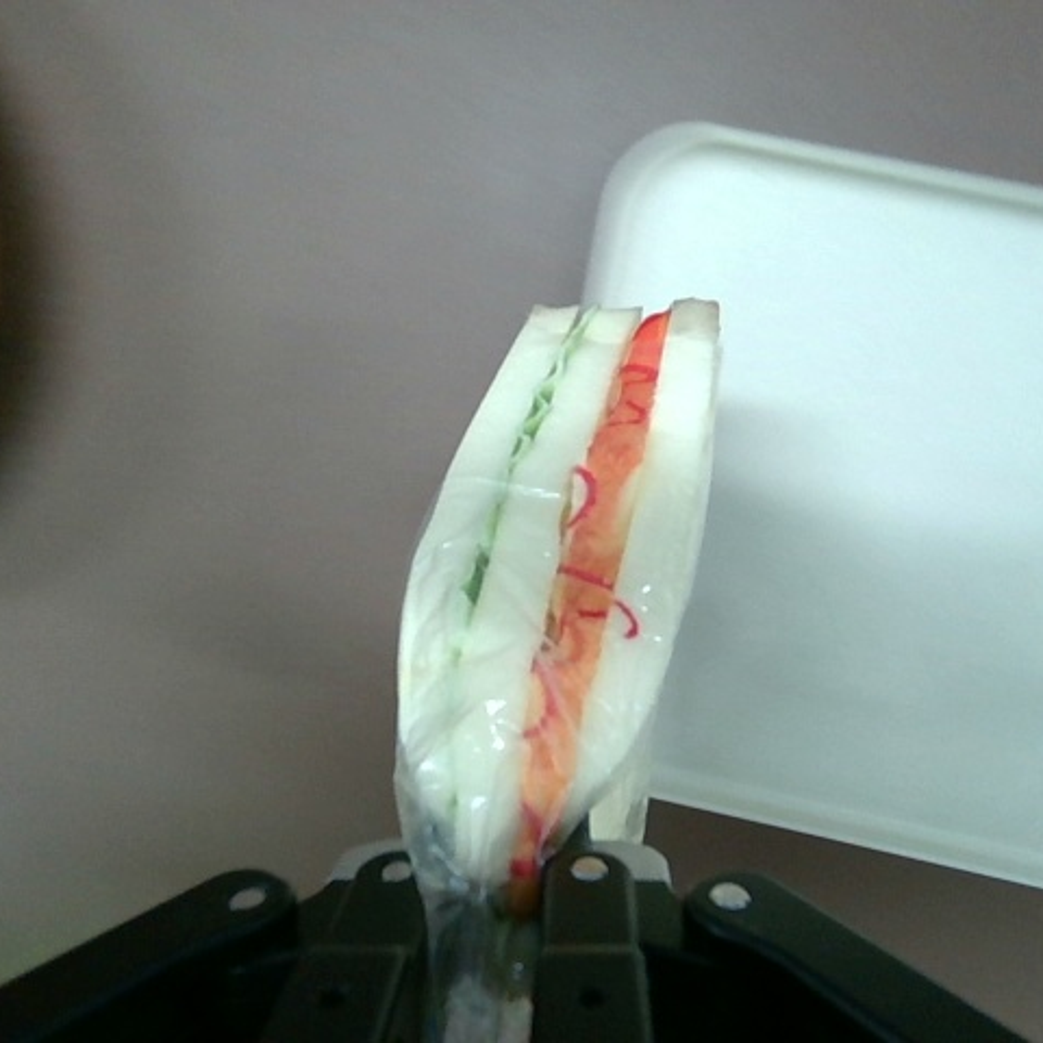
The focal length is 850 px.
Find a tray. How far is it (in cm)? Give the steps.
Location: (968, 500)
Edge pixels: (882, 847), (1008, 183)
Size in the image = √((1008 - 882)² + (847 - 183)²) = 676 px
Physical size ≈ 27.1 cm
Distance = focal length · physical size / size in the image = 850 · 27.1 / 676 = 34.1 cm
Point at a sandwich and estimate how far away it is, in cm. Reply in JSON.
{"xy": [566, 587], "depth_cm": 13.8}
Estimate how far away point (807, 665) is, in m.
0.350
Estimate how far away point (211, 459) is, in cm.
36.0
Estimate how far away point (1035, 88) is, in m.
0.293
